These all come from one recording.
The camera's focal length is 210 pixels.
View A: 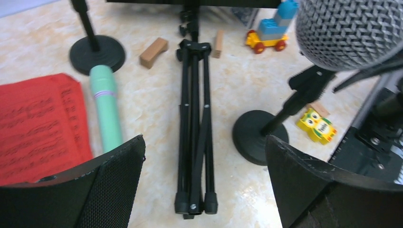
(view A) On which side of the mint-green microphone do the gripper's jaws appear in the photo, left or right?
right

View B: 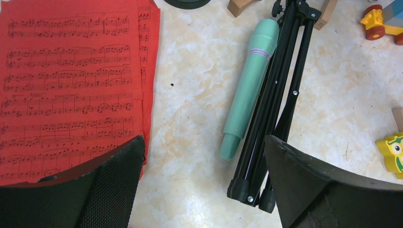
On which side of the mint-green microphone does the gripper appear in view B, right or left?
left

